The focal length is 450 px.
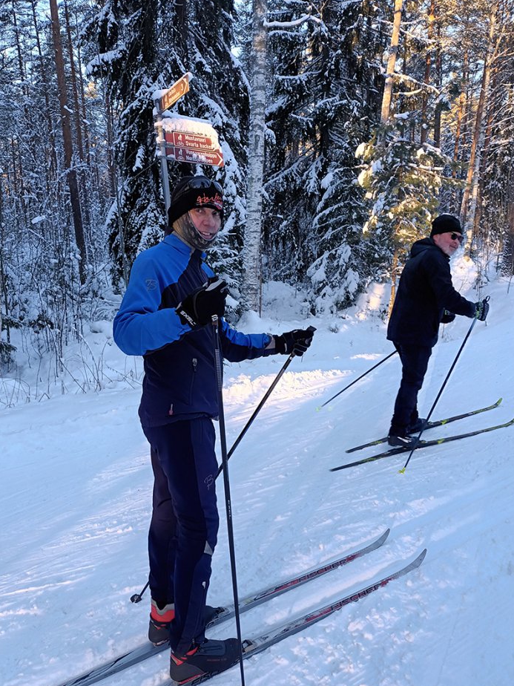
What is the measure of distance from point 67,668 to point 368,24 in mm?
15351

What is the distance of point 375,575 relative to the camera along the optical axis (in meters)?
2.66

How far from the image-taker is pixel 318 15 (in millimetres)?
12496

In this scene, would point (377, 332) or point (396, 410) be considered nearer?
point (396, 410)

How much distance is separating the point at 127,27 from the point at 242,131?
348 centimetres

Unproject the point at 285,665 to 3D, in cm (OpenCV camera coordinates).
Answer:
(14, 151, 210)

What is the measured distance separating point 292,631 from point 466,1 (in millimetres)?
18239

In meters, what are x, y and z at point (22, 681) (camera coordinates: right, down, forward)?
(-1.11, 1.61, 2.11)

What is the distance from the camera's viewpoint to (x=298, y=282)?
53.8 ft

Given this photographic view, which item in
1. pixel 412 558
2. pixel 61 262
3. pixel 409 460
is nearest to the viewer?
pixel 412 558

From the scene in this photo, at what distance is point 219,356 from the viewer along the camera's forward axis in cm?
205

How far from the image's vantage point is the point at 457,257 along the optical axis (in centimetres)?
1644

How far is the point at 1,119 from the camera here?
59.0ft

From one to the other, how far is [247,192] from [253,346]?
8.05m

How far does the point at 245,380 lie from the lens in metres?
6.54

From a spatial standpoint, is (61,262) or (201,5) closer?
(201,5)

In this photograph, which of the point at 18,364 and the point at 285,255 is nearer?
the point at 18,364

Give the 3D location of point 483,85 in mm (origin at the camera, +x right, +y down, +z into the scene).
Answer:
(7547, -8579, 15272)

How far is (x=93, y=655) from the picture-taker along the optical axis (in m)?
2.24

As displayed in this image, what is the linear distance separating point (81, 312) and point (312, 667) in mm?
12105

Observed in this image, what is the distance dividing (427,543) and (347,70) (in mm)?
13614

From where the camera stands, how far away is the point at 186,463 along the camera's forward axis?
1.98 meters

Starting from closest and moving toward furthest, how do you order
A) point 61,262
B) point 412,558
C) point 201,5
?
point 412,558, point 201,5, point 61,262
